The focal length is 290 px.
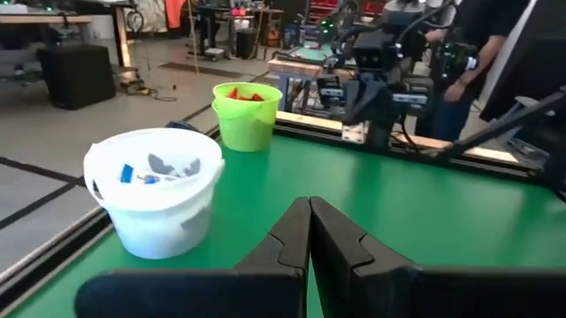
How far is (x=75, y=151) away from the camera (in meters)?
2.228

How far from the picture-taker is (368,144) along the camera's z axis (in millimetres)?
664

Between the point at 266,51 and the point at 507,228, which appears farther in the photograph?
the point at 266,51

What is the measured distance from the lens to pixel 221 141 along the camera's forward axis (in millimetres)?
643

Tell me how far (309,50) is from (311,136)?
1.489 m

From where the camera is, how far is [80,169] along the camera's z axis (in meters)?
2.022

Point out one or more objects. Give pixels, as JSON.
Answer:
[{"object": "person", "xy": [487, 25]}]

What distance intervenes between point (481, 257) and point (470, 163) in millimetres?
298

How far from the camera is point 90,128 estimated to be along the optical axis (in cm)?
261.5

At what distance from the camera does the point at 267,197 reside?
18.91 inches

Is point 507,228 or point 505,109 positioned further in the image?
point 505,109

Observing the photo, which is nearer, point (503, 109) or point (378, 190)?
point (378, 190)

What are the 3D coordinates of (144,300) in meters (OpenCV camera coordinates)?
(-0.018, 0.018, 0.036)

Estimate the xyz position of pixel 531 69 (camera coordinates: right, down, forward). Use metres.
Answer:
(1.679, -0.628, 1.932)

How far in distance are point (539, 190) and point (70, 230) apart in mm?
828

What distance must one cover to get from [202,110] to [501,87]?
109.61 inches

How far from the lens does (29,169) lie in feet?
6.441

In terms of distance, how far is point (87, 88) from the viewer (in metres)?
3.013
